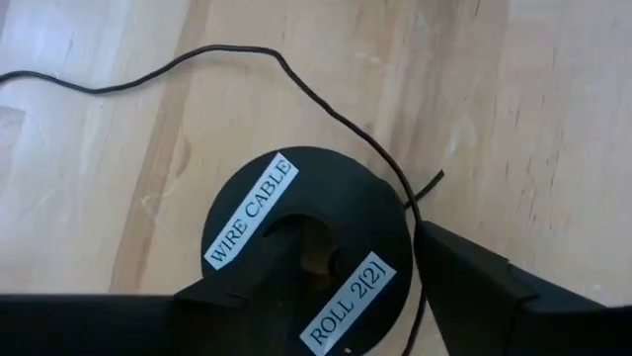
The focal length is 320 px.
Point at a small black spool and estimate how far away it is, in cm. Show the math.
Position in the image: (337, 194)
Opposite edges: (201, 251), (411, 251)
Size in pixels = 411 - 201 = 210 px
True size ≈ 6.8 cm
Distance = focal length × true size / size in pixels = 320 × 6.8 / 210 = 10.4 cm
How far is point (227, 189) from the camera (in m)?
0.11
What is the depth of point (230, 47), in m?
0.15
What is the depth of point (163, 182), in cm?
14.7
